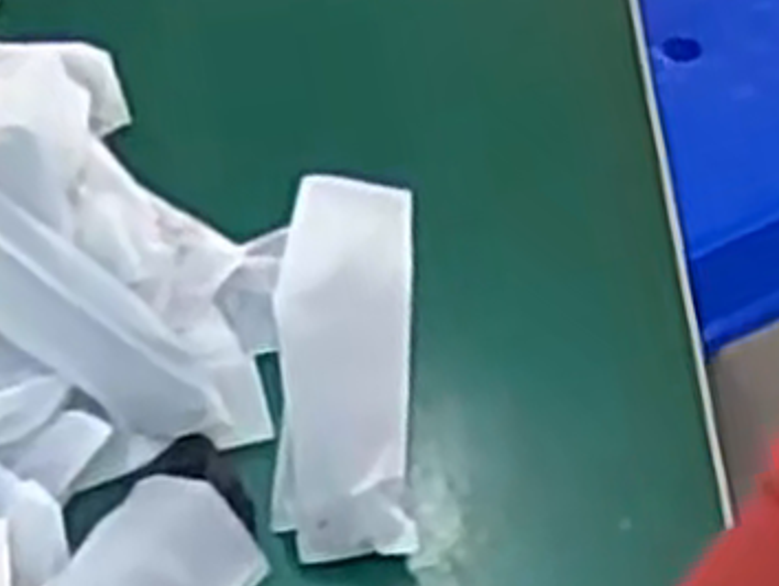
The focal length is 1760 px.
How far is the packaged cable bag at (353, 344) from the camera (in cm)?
64.2
